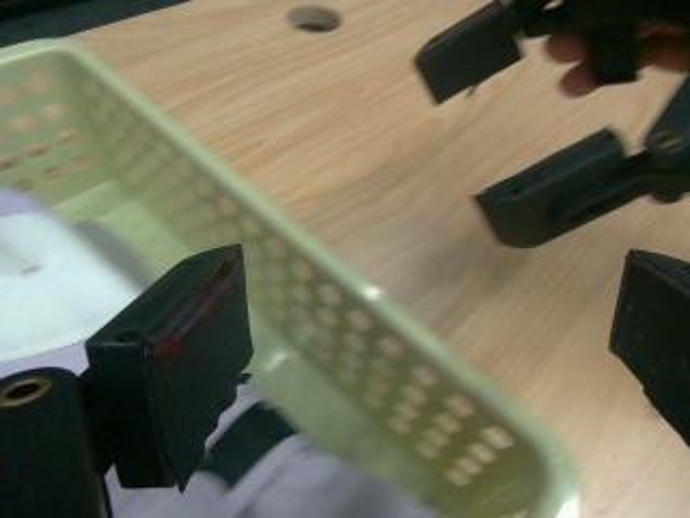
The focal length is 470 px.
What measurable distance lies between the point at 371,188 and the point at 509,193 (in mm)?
187

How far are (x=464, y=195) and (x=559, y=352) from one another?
4.70 inches

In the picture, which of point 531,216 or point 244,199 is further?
point 244,199

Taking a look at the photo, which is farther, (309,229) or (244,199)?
(309,229)

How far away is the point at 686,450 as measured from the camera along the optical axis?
211 mm

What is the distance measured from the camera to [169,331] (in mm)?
69

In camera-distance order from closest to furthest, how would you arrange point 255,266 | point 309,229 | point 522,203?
point 522,203 → point 255,266 → point 309,229

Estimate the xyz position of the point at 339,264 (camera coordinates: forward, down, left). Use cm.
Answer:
(16.7, 0.2, 0.1)

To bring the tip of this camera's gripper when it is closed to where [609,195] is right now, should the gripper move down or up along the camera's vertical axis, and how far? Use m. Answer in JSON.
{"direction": "up", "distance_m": 0.024}

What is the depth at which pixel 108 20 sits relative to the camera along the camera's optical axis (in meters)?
1.55

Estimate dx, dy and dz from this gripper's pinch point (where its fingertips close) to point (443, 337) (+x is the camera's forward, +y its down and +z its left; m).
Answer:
(0.130, 0.034, -0.032)

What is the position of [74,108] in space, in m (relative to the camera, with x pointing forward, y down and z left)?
(0.257, -0.078, 0.140)

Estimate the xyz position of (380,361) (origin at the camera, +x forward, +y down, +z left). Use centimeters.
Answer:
(17.6, 3.9, -1.4)

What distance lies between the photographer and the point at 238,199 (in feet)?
0.62

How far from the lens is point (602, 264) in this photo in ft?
0.91

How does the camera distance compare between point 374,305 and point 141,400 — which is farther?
point 374,305

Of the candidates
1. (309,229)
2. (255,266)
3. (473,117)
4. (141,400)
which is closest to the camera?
(141,400)

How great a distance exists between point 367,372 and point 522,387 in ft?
0.30

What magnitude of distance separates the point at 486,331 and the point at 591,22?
152 millimetres

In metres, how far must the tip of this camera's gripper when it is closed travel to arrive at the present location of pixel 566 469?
0.07

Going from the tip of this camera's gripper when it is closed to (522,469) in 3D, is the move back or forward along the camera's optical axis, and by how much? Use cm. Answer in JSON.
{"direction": "forward", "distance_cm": 3.5}

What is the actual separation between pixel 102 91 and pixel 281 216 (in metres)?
0.12

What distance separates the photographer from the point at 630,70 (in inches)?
6.59

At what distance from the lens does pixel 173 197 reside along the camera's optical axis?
9.53 inches

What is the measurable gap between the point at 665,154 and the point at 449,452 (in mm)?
128

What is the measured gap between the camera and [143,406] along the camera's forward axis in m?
0.07

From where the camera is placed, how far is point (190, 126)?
1.087 feet
